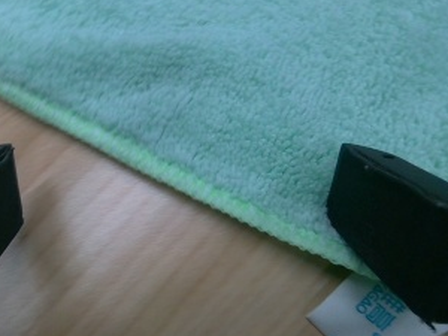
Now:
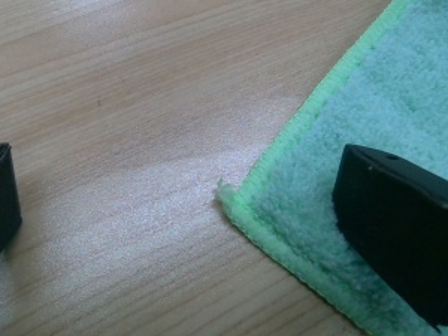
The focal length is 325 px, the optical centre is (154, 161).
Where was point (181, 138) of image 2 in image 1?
out of view
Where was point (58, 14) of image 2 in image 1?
out of view
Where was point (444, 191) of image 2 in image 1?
on the gripper
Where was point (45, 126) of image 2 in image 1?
out of view
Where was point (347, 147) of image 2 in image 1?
on the gripper
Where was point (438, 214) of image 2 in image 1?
on the gripper
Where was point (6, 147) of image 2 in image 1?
on the gripper
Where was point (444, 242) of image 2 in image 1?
on the gripper
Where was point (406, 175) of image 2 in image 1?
on the gripper
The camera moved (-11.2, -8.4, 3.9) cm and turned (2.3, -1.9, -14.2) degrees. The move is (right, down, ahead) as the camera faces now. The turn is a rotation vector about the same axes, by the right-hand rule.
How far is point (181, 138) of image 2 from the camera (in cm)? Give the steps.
In image 1: out of view, so can't triangulate
Estimated depth ≈ 10.6 cm
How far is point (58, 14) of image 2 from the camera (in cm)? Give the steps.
In image 1: out of view, so can't triangulate
Estimated depth ≈ 12.7 cm
